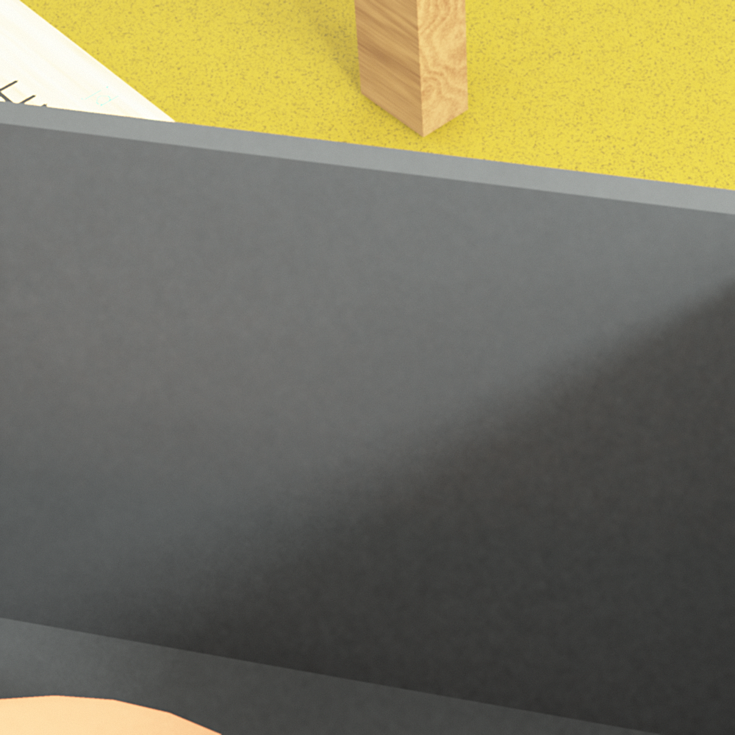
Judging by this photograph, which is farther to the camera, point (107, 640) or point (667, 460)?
point (107, 640)

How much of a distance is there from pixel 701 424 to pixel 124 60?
1.690 m

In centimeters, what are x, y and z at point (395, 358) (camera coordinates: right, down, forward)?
(0.7, -0.2, 52.5)

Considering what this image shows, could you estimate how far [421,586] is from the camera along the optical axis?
0.596m

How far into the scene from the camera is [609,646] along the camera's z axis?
1.952 feet

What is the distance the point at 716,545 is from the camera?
549 millimetres

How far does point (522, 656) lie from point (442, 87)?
1436 millimetres

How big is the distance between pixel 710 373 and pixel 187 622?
0.212 meters

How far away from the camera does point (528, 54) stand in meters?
2.107

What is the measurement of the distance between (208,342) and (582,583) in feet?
0.418

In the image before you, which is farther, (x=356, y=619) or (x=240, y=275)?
(x=356, y=619)

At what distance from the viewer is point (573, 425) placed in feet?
1.730

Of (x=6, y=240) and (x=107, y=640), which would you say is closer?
(x=6, y=240)

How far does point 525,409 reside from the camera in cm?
52.7

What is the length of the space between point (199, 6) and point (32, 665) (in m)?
1.616

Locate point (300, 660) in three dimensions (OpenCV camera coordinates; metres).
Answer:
(-0.021, 0.091, 0.641)

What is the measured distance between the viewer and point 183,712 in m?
0.637

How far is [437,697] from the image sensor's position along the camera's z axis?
2.085 ft

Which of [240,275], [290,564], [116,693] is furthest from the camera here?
[116,693]

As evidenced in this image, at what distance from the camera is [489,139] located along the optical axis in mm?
2022

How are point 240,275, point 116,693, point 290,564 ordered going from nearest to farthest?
1. point 240,275
2. point 290,564
3. point 116,693

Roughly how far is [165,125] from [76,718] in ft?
0.535

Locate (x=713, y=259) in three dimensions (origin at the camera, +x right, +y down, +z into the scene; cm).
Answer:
(8.0, -2.5, 47.3)
